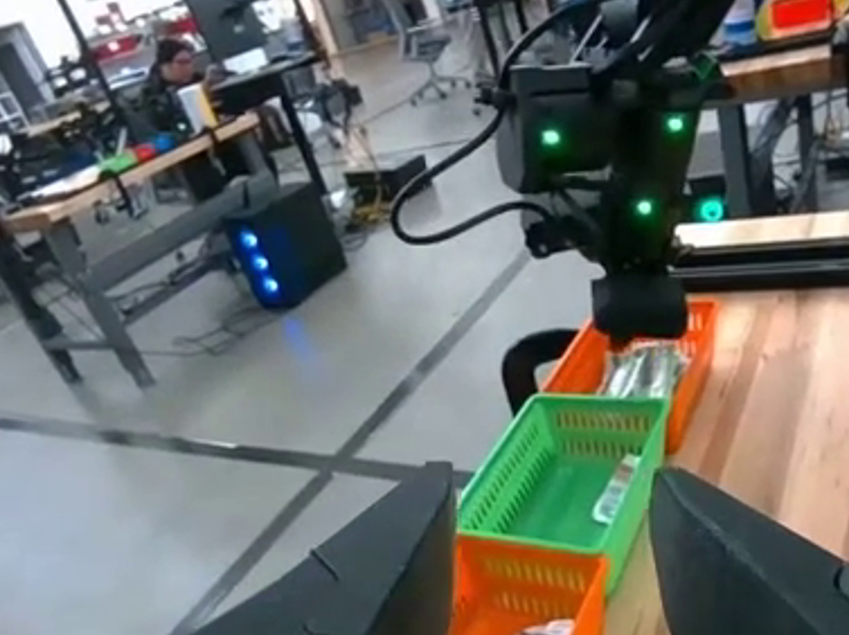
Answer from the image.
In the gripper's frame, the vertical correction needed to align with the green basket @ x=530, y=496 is 8 inches down.
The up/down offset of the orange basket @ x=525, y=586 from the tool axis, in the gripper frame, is 9 inches down.
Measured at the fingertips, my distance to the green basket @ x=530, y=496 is 17 inches.
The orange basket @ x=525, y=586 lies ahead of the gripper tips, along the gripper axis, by 11 inches.
